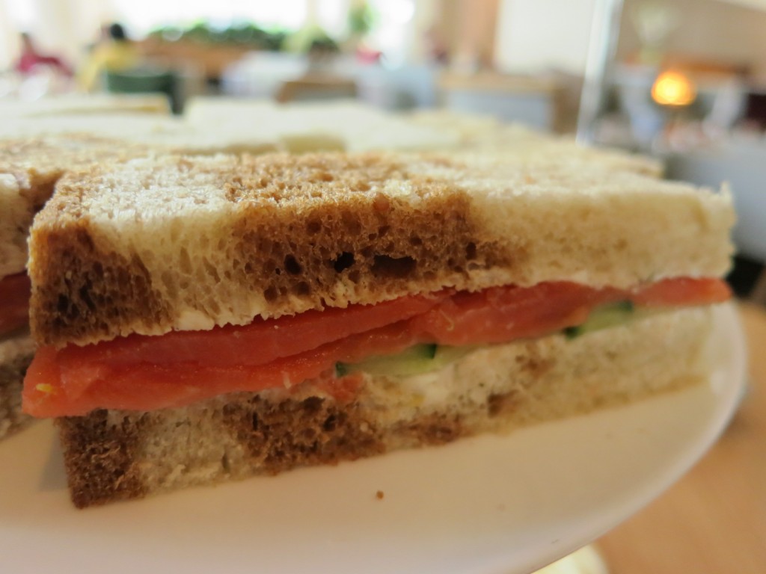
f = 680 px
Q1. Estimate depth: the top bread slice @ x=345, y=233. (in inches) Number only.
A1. 3.3

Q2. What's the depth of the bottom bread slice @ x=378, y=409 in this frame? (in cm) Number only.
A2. 9.4

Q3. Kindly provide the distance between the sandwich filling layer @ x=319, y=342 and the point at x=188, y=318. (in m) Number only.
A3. 0.017

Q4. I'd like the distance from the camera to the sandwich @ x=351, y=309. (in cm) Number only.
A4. 8.9

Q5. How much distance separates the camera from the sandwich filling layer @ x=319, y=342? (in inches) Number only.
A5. 3.5

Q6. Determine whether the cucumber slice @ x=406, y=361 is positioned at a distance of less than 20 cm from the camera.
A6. yep

